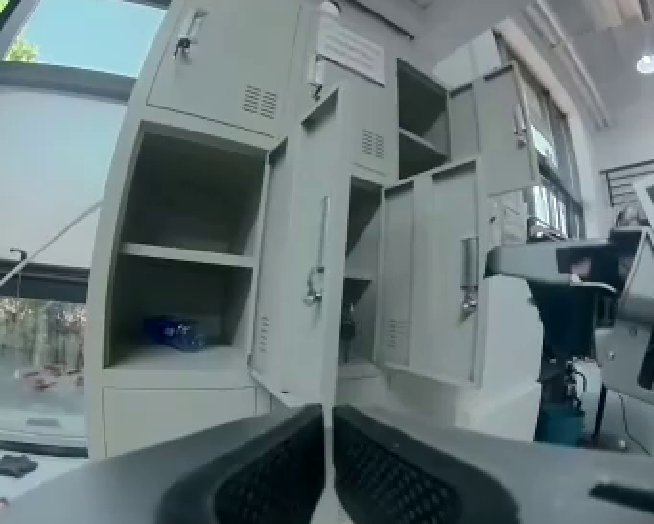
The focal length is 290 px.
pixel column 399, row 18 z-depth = 55.2 in
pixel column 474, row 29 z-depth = 52.6 in
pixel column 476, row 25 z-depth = 51.6 in
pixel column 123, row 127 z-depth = 16.1 in
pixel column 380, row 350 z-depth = 25.2 in
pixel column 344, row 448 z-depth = 3.8 in
